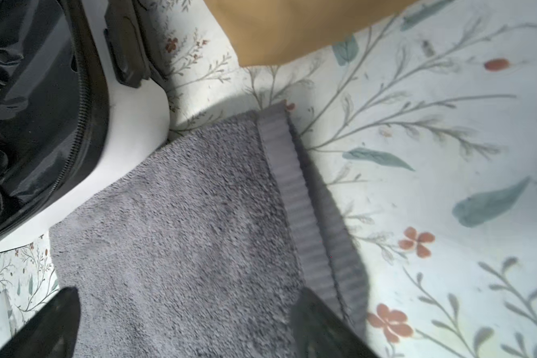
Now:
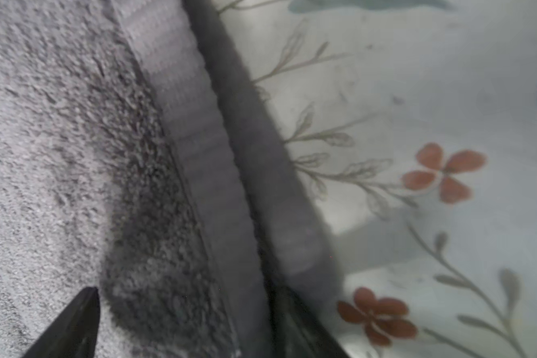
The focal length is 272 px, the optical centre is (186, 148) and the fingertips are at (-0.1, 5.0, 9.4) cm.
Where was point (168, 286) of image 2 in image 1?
[277, 283]
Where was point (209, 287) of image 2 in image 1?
[299, 284]
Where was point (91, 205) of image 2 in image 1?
[234, 234]
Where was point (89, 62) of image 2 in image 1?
[246, 166]
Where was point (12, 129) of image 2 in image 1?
[193, 190]
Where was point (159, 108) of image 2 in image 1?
[279, 192]
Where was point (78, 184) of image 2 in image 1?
[228, 222]
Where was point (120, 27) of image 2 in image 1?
[264, 153]
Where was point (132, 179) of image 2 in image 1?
[264, 223]
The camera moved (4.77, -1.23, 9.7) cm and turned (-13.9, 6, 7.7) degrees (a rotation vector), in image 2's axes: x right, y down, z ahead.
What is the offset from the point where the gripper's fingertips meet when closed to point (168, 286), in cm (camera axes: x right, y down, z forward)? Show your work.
Match in image 1: (277, 283)
Lens distortion: small
Without the rotation = (277, 283) rotated by (13.9, -6, -7.7) degrees = (252, 196)
Shift in y = 196 − 286 = -90 px
Pixels from centre = 196 − 148 = 48 px
Depth = (focal length × move down − pixels from centre × move ahead) / shift = (272 × (-1.23) − 48 × 9.7) / (-90) = (-334.56 − 465.6) / (-90) = -800.16 / (-90) = 8.9 cm
Right of the camera ≈ -0.6 cm
Down from the camera ≈ 4.2 cm
From the fingertips = (right, down, depth) − fingertips = (-0.6, 4.2, 8.9) − (-0.1, 5.0, 9.4) = (-0.5, -0.8, -0.5) cm
Would the fingertips close on that exact spot? yes
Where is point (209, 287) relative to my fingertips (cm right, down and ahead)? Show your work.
Match in image 1: (299, 284)
Lens distortion: small, but non-square pixels can throw off triangulation
Estimated depth ≈ 7.8 cm
Right of the camera ≈ 0.7 cm
Down from the camera ≈ 3.7 cm
From the fingertips = (right, down, depth) − fingertips = (0.7, 3.7, 7.8) − (-0.1, 5.0, 9.4) = (0.8, -1.3, -1.6) cm
Would the fingertips close on that exact spot? no
